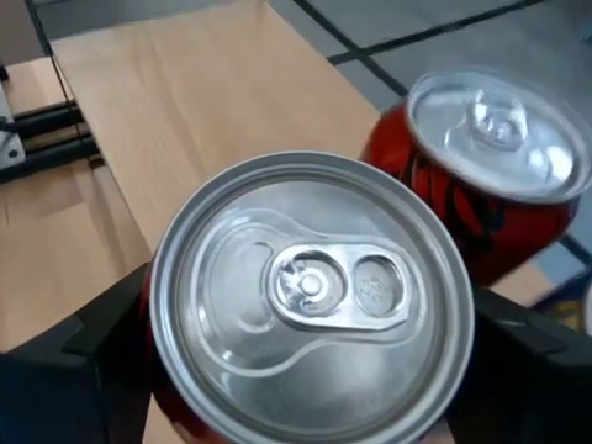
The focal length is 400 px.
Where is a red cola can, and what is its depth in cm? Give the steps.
Position in the image: (307, 301)
Endpoints: (143, 298), (471, 296)
Size in pixels = √((471 − 143)² + (298 − 296)²) = 328 px
Real size ≈ 6.3 cm
Distance = focal length × real size ÷ size in pixels = 400 × 6.3 ÷ 328 = 7.7 cm
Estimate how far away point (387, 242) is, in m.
0.08
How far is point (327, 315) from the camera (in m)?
0.07
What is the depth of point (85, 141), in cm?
44.1
